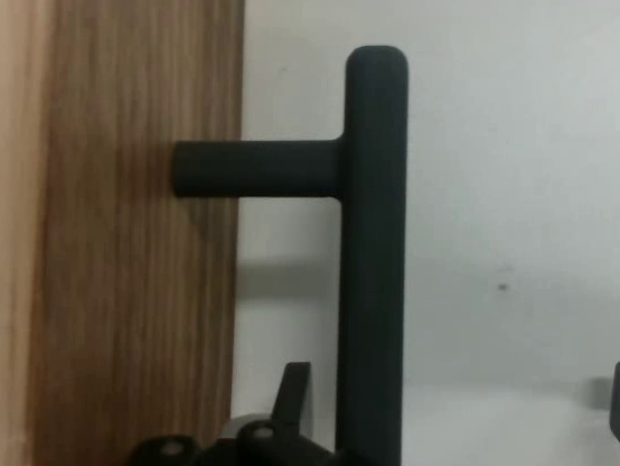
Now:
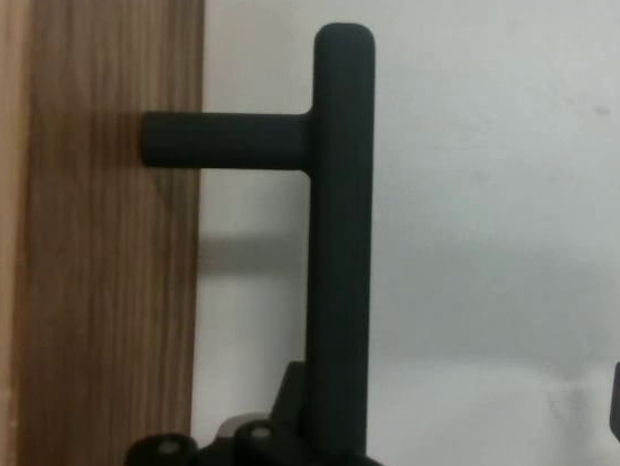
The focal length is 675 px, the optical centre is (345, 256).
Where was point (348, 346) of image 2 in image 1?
moved
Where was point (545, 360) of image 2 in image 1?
out of view
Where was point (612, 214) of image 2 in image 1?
out of view
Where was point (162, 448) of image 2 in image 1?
on the gripper
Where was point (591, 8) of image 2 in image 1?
out of view
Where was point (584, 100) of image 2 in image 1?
out of view
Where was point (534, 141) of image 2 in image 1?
out of view
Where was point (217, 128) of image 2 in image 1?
moved
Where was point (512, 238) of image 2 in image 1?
out of view
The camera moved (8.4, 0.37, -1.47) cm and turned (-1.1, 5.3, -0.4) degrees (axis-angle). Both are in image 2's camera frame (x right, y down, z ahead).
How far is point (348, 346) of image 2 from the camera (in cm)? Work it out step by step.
Match in image 1: it moved, so can't triangulate
Depth by eye ≈ 13.0 cm
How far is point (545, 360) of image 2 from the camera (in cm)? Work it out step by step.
Match in image 1: out of view, so can't triangulate
Depth by eye ≈ 22.4 cm
